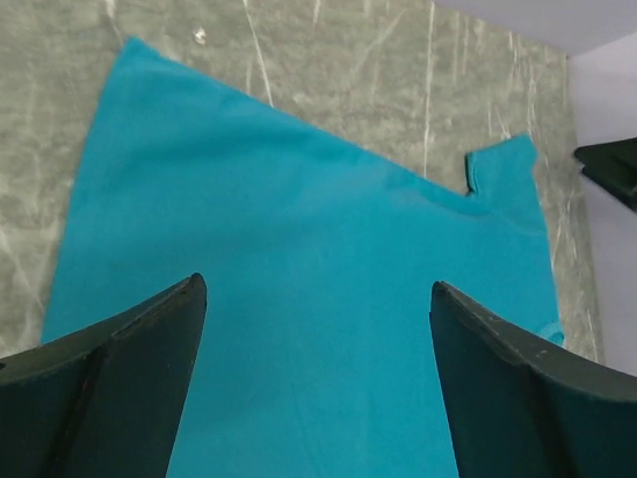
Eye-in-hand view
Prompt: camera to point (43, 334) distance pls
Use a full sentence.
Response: Along the camera's viewing axis, point (43, 334) is 24.8 centimetres out.

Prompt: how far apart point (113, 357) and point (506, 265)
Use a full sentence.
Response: Point (506, 265) lies at a distance from point (113, 357) of about 50.6 centimetres.

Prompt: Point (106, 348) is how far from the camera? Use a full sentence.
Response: From the lens, point (106, 348) is about 9.0 centimetres away.

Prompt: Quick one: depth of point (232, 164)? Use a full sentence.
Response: Looking through the camera, point (232, 164) is about 32.2 centimetres away.

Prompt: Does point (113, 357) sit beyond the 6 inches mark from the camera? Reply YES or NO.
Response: NO

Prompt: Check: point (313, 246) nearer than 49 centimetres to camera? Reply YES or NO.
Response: YES

